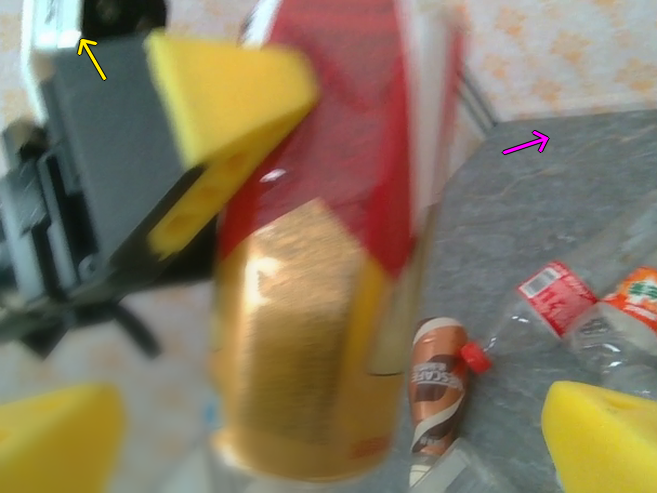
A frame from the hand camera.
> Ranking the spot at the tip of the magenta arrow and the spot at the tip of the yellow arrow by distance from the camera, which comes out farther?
The spot at the tip of the magenta arrow sits farther back.
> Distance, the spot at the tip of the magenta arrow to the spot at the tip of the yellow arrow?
That's roughly 645 mm.
